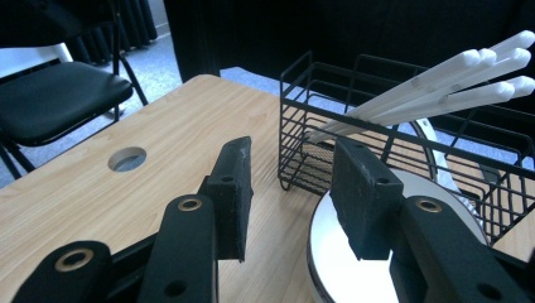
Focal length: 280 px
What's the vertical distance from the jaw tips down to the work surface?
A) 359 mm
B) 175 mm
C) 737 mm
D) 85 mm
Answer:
B
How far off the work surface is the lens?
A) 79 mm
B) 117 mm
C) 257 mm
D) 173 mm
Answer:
C
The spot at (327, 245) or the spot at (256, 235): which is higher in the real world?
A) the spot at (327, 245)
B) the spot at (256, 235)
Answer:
A
